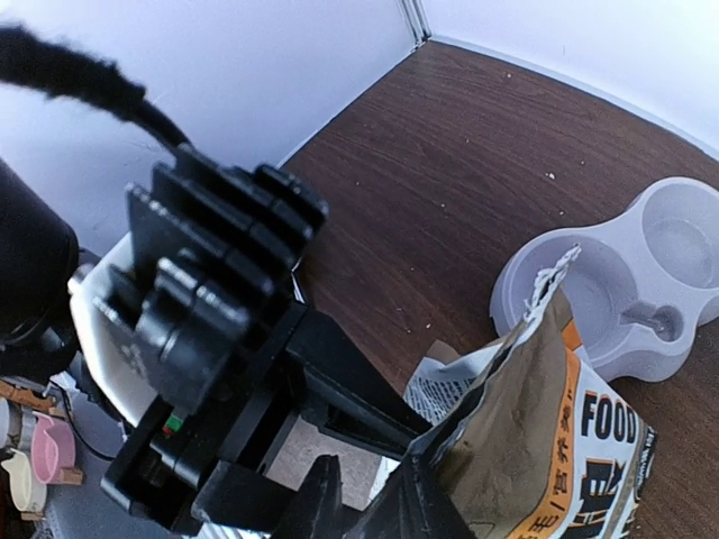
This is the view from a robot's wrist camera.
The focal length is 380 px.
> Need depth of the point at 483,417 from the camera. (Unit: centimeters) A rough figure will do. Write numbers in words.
ten centimetres
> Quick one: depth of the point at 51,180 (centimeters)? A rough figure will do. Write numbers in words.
forty centimetres
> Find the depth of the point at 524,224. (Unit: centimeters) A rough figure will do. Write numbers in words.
forty-one centimetres
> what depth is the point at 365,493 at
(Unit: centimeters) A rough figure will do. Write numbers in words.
thirty-four centimetres
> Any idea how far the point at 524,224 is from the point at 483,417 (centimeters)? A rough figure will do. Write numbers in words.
thirty-six centimetres
